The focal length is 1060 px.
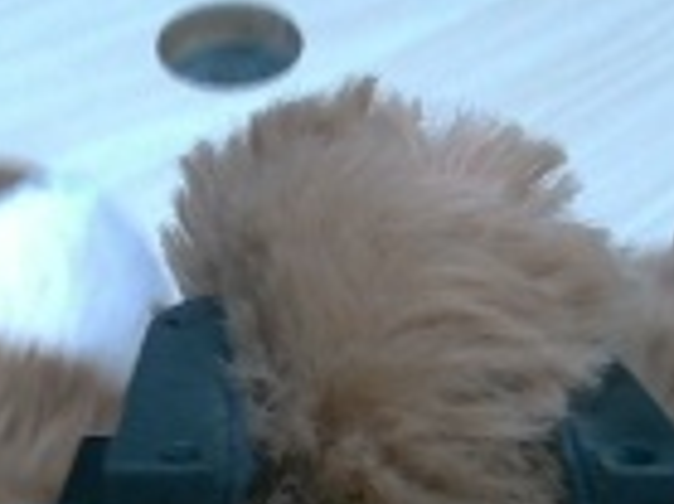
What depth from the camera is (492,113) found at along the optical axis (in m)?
0.346

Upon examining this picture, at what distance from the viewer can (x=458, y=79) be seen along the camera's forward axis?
35.7 centimetres

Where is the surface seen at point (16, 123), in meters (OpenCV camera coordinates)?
(-0.103, -0.041, 0.335)

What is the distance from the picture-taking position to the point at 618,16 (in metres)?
0.383

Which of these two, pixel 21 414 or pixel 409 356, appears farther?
pixel 21 414

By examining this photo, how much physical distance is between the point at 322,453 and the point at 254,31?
0.314 metres

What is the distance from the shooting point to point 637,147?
33.7 cm

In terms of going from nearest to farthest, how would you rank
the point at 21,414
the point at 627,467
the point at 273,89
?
1. the point at 627,467
2. the point at 21,414
3. the point at 273,89

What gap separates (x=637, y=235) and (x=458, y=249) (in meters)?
0.232

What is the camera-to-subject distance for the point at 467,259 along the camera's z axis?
0.297 ft

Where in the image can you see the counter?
[225, 46]

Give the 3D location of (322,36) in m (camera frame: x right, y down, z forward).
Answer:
(-0.006, -0.074, 0.371)

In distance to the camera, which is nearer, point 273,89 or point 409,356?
point 409,356

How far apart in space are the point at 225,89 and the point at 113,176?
5.3 cm

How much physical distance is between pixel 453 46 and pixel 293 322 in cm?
29.4

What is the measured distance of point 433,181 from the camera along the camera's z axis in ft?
0.311

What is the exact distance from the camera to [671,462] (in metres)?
0.078

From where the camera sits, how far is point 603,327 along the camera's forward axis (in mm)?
93
